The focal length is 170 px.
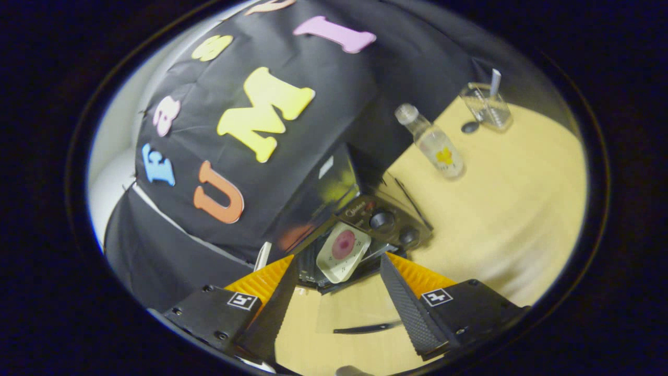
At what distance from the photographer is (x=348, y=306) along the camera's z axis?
27.3cm

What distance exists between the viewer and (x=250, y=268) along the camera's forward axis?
662mm

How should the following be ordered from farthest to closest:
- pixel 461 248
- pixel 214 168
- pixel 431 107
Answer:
pixel 214 168, pixel 431 107, pixel 461 248

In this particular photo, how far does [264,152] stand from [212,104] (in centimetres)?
30.0

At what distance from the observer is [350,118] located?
0.41 m

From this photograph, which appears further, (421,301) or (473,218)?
(473,218)

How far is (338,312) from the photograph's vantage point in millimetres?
274

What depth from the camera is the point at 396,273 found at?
0.10 m

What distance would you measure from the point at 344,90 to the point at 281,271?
458 mm

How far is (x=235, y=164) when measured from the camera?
494 millimetres

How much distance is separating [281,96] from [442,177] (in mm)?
484

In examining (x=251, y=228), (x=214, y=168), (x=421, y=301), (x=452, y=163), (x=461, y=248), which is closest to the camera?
(x=421, y=301)

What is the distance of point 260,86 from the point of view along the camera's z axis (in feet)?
1.20

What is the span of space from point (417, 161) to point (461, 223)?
24.8 centimetres

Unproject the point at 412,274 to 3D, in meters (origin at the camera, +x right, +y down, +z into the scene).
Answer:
(0.056, 0.067, 0.098)

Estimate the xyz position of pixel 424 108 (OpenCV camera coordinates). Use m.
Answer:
(0.273, -0.291, 0.391)

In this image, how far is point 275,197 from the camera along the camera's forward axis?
0.57 m

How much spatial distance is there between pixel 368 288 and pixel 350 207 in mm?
228

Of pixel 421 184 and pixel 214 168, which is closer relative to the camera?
pixel 421 184

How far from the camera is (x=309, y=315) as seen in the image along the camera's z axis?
33.8cm

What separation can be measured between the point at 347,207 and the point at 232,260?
79.5 centimetres

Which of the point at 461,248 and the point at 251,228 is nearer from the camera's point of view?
the point at 461,248

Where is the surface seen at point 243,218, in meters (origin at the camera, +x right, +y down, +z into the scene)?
(-0.384, 0.125, 0.619)
